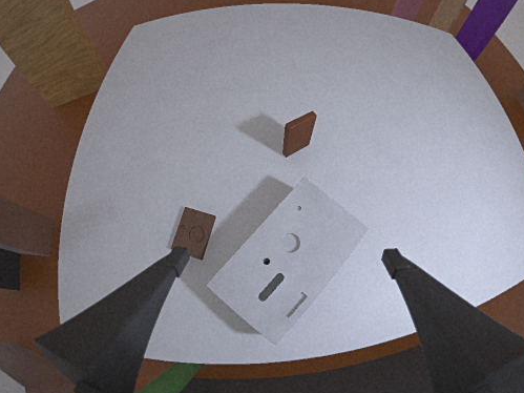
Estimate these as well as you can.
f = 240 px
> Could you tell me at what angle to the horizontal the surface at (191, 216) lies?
0 deg
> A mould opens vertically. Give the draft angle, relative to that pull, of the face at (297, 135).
0 deg
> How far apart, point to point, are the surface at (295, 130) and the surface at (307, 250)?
18 cm
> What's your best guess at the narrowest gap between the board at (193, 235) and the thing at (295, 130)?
16 cm
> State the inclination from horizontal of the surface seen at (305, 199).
0 deg
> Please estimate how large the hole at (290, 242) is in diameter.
3 cm
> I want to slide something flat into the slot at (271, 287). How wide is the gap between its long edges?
1 cm
